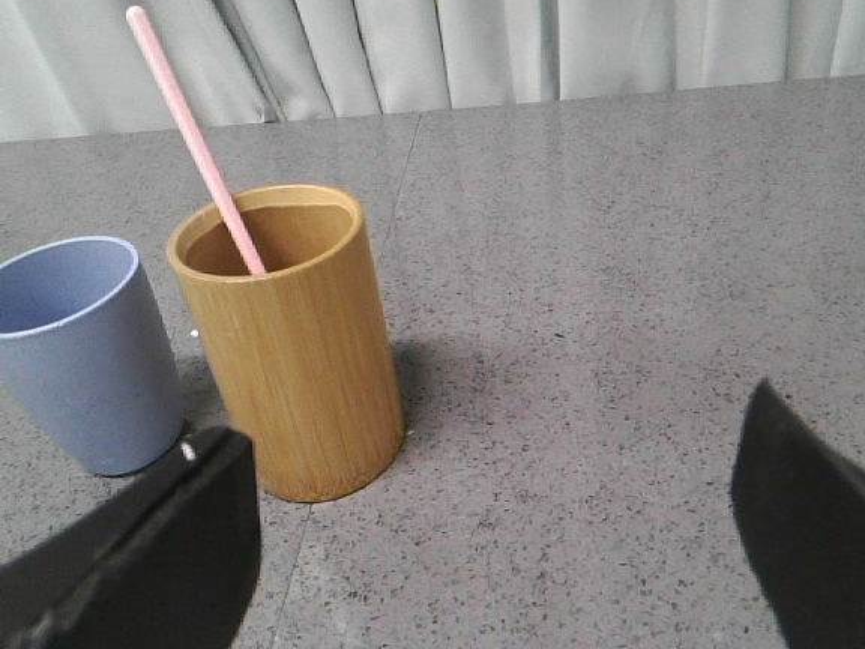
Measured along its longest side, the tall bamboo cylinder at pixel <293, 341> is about 5.9 inches.
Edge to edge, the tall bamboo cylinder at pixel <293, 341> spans 3.0 inches.
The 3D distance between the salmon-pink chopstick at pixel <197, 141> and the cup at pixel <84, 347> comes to 4.0 inches.
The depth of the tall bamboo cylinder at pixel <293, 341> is 11.8 inches.
